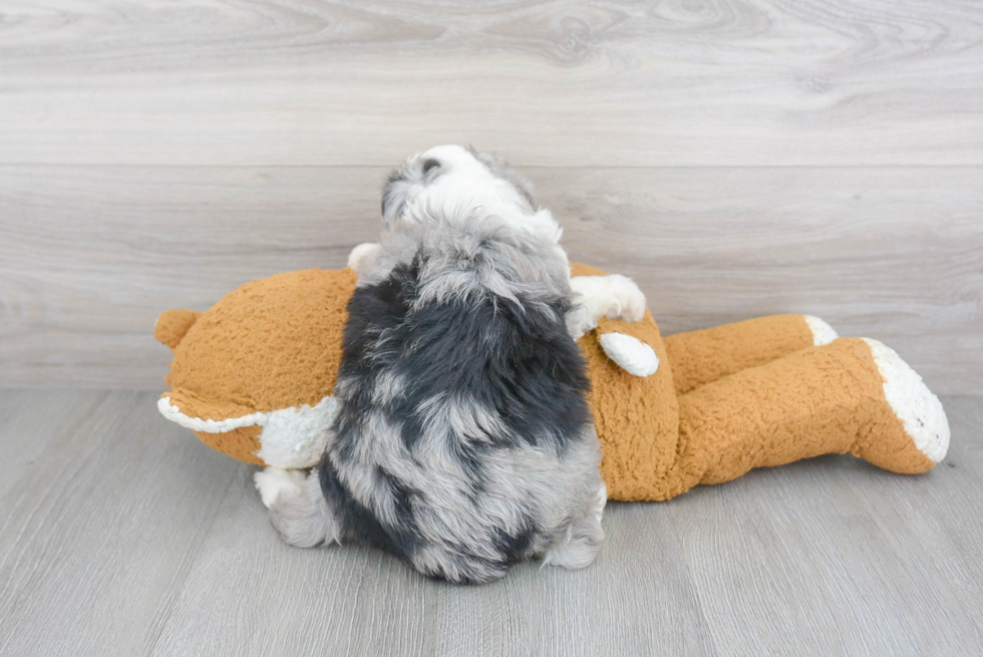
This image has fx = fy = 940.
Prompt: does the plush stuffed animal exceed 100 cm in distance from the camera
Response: Nope.

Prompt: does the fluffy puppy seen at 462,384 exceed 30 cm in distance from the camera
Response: Yep.

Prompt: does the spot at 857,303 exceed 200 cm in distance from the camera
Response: Nope.

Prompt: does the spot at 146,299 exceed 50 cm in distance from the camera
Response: Yep.

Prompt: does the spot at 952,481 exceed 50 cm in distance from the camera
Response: Yep.

